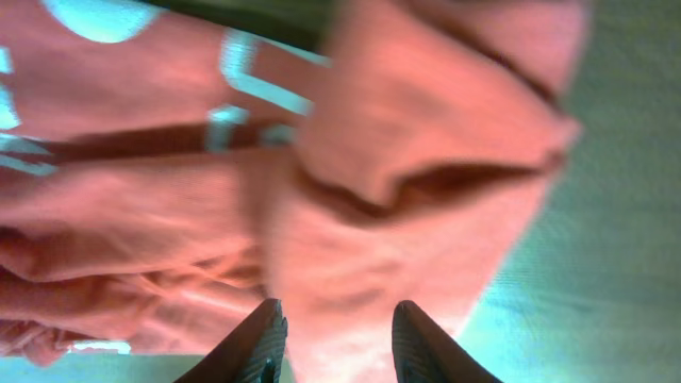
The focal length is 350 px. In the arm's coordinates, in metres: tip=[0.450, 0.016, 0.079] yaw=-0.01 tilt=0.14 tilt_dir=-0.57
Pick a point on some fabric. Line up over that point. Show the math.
Fabric: at (178, 218)
Spot straight below the gripper: (318, 185)
Gap right in the picture ≈ -0.068 m
Gap up in the picture ≈ -0.015 m
Picture right, in the arm's axes = (cos(yaw), sin(yaw)) = (cos(-0.01), sin(-0.01)) = (1.000, -0.010)
Picture up, in the arm's axes = (-sin(yaw), cos(yaw)) = (0.010, 1.000)
Move = gap right * picture right + gap up * picture up = -0.068 * (1.000, -0.010) + (-0.015) * (0.010, 1.000) = (-0.068, -0.014) m
New position = tip + move = (0.450, 0.016) + (-0.068, -0.014) = (0.382, 0.002) m
Length of the move = sqrt((-0.068)^2 + (-0.014)^2) = 0.069 m
Lined up to begin with (within 0.02 m)? 0.069 >= 0.02, so no
